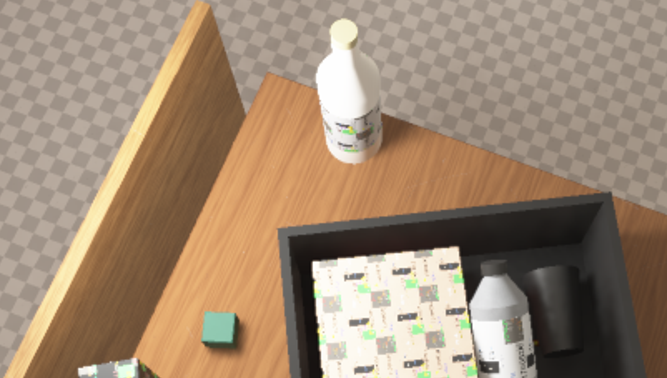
Question: How far back from the lens is the bottle at 503,335?
1) 3.9 feet
2) 1.8 feet
Answer: 1)

Question: What distance separates the point at 398,350 from the camera?
1) 3.9 feet
2) 2.4 feet
3) 1.4 feet
4) 0.9 feet
Answer: 1)

Question: Which has the larger depth value, the point at 398,99 or the point at 511,227?
1) the point at 511,227
2) the point at 398,99
Answer: 2)

Question: How far away from the viewer does the point at 573,377 sit?
1) 2.5 feet
2) 7.8 feet
3) 4.4 feet
Answer: 3)

Question: Say the depth of the point at 599,175.
1) 16.5 feet
2) 1.6 feet
3) 7.7 feet
4) 3.5 feet
Answer: 3)

Question: Estimate the distance from the camera to the point at 448,227.
1) 1.0 feet
2) 0.5 feet
3) 4.2 feet
4) 2.0 feet
Answer: 3)

Question: i need the depth for the point at 617,315
1) 2.0 feet
2) 4.0 feet
Answer: 2)

Question: If I drew a straight line from the bottle at 503,335 to the point at 398,99, how long would it be?
1) 2.2 feet
2) 8.1 feet
3) 1.2 feet
4) 4.3 feet
Answer: 4)

